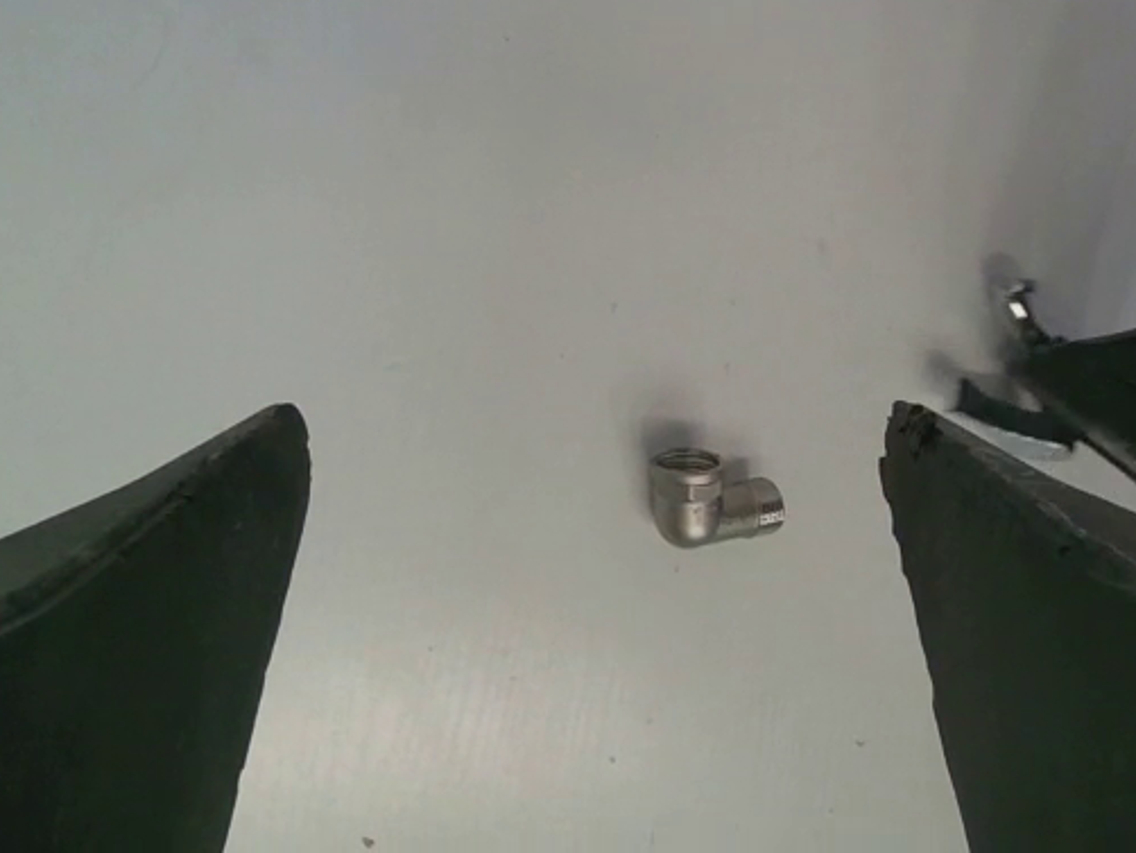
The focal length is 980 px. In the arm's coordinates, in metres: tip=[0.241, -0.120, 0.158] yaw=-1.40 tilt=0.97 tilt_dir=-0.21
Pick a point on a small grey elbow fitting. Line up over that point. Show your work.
Small grey elbow fitting: pixel (709, 512)
Going straight down, the gripper lands at: (348, 371)
Gap right in the picture ≈ 0.112 m
Gap up in the picture ≈ -0.049 m
Picture right, in the arm's axes = (cos(yaw), sin(yaw)) = (cos(-1.40), sin(-1.40)) = (0.170, -0.985)
Picture up, in the arm's axes = (-sin(yaw), cos(yaw)) = (0.985, 0.170)
Move = gap right × picture right + gap up × picture up = 0.112 × (0.170, -0.985) + (-0.049) × (0.985, 0.170) = (-0.029, -0.119) m
Target = tip + move = (0.241, -0.120) + (-0.029, -0.119) = (0.212, -0.239) m
Length of the move = √((-0.029)² + (-0.119)²) = 0.122 m
Lined up to begin with (within 0.02 m)? 0.122 ≥ 0.02, so no
